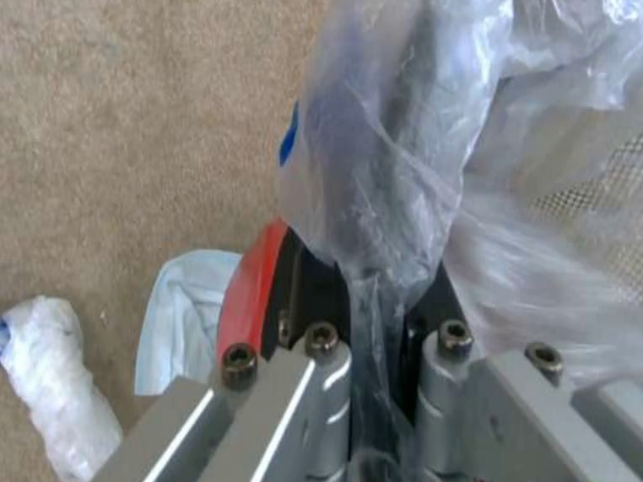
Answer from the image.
The range offset of point (x=254, y=201) beyond point (x=99, y=441) is 10.7 cm.
Depth comparison of point (x=64, y=461) and point (x=45, y=179): the farther is point (x=45, y=179).
Point (x=99, y=441) and point (x=64, y=461) sit about 2.6 cm from each other.
In this image, the depth of point (x=259, y=125) is roughly 45.4 cm.
Point (x=264, y=164) is at a depth of 45.0 cm.
The range from the camera to point (x=110, y=107) is 41.2 cm.
